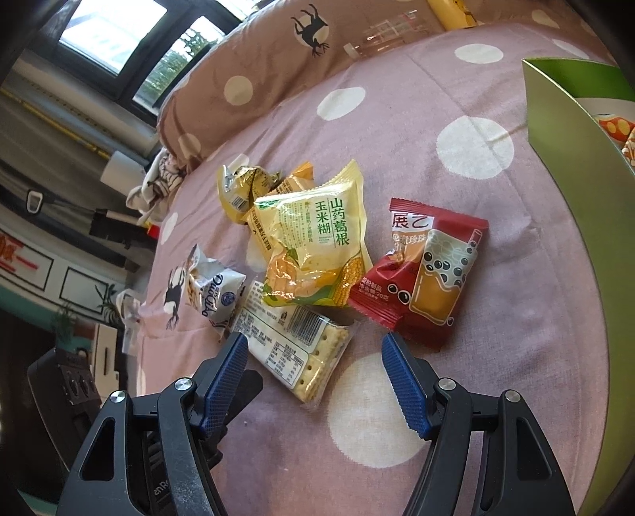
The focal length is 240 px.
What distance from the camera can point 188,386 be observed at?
0.07 metres

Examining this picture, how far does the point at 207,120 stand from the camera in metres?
0.43

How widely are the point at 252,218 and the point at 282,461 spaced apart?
0.639 feet

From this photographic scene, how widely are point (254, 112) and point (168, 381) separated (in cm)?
50.8

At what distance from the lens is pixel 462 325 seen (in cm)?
11.0

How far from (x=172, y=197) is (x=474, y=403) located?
682 millimetres

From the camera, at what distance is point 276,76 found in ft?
1.18

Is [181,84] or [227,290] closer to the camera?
[227,290]

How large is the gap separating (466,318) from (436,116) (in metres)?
0.17

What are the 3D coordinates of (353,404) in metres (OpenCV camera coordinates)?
(0.023, 0.079, 0.128)

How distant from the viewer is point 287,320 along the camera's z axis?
0.531 feet

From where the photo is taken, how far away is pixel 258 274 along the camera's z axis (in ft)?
0.72

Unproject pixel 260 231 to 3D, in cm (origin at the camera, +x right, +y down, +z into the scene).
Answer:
(-4.4, -3.2, 19.3)

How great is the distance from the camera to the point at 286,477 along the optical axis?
126 millimetres

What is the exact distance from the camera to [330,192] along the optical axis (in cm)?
15.3

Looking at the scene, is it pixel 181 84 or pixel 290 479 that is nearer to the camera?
pixel 290 479

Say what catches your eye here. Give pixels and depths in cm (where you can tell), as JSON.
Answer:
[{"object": "yellow-green corn packet", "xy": [314, 254], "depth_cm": 14.7}, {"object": "red bubble-tea packet", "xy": [428, 269], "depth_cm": 11.3}, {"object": "cracker pack", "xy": [301, 356], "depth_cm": 14.5}, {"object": "open green box", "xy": [568, 159]}]

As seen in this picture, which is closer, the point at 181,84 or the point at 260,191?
the point at 260,191
